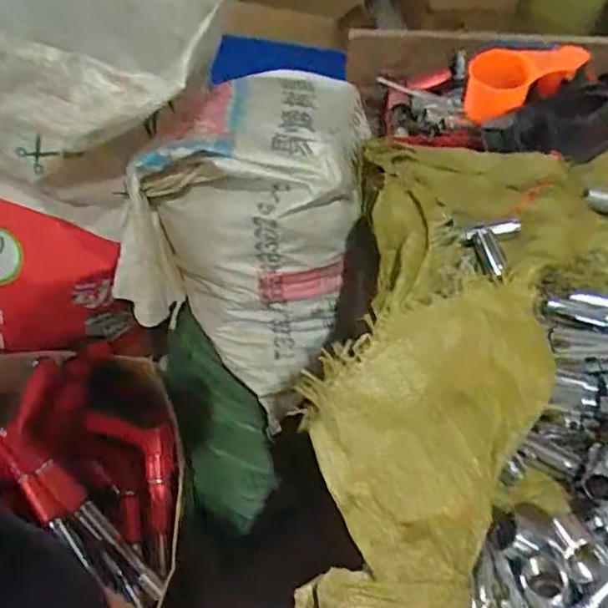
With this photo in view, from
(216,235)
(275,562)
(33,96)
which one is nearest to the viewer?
(33,96)

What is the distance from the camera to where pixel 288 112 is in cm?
71.9

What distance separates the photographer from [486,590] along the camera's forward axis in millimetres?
405

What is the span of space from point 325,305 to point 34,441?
38.1 cm

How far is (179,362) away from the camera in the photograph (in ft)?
3.027

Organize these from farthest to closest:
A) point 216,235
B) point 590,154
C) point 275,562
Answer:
1. point 275,562
2. point 590,154
3. point 216,235

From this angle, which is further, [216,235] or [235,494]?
[235,494]

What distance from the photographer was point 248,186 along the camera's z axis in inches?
25.17

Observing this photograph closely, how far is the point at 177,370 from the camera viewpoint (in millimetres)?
929

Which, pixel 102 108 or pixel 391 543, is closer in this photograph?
pixel 391 543

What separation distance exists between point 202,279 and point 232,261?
81mm

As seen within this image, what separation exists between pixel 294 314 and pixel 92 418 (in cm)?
27.0

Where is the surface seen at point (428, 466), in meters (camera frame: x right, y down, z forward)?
(0.084, 0.109, 0.407)

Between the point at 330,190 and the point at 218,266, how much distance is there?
0.158m

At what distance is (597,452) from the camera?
487 millimetres

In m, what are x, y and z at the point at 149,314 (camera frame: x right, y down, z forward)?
(-0.178, 0.012, 0.697)

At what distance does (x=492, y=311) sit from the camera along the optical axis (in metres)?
0.436

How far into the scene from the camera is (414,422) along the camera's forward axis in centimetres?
41.2

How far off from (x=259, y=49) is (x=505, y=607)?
1.081 m

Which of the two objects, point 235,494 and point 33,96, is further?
point 235,494

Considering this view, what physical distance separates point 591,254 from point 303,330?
1.110 ft

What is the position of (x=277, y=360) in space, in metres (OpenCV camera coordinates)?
(-0.034, 0.072, 0.770)

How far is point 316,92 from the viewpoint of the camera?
2.527 feet
